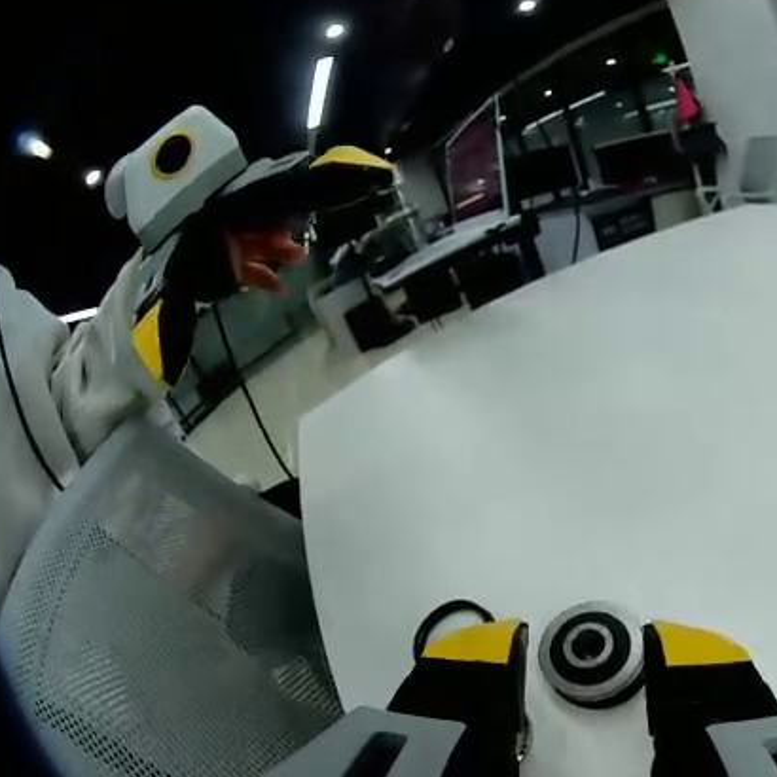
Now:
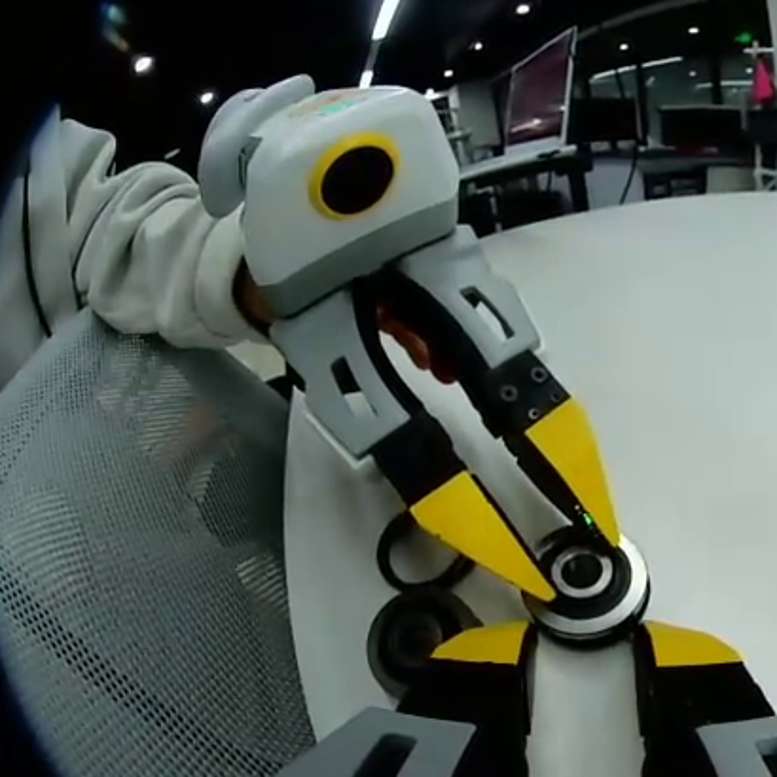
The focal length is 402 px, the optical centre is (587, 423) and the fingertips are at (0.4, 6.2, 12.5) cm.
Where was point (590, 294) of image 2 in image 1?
[559, 368]
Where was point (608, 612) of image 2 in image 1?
[614, 676]
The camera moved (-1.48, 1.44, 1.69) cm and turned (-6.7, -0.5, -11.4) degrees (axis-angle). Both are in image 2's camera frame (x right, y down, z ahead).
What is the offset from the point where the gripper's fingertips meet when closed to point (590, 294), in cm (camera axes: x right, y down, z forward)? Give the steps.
In image 1: (559, 368)
Lens distortion: too large to triangulate
Depth by eye ~ 33.1 cm
Right of the camera ~ 0.3 cm
Down from the camera ~ -11.0 cm
From the fingertips = (right, down, depth) - fingertips = (0.3, -11.0, 33.1) - (0.4, 6.2, 12.5) = (-0.1, -17.2, 20.6) cm
Between the fingers? no
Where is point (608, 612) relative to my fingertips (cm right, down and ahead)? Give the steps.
In image 1: (614, 676)
Lens distortion: too large to triangulate
Depth by eye ~ 11.3 cm
Right of the camera ~ 0.7 cm
Down from the camera ~ 5.8 cm
From the fingertips = (right, down, depth) - fingertips = (0.7, 5.8, 11.3) - (0.4, 6.2, 12.5) = (0.3, -0.4, -1.2) cm
Between the fingers? yes
